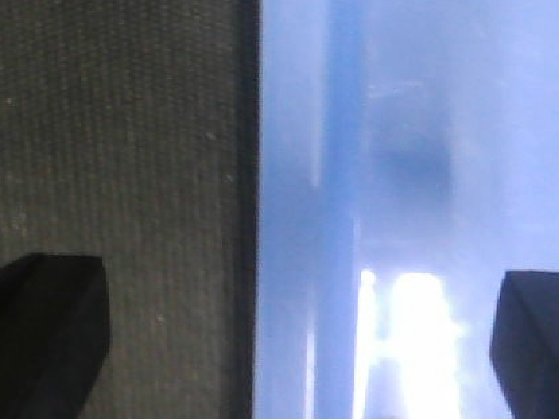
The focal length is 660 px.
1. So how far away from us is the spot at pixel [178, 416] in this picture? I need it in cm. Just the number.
19.9
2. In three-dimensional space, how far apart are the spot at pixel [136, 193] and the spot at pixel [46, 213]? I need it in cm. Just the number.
2.6
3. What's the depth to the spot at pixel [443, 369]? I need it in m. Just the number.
0.190
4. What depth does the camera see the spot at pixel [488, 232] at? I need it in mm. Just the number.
179
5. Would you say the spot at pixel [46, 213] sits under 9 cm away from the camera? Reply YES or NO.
NO
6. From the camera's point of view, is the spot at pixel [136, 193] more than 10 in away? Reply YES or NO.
NO
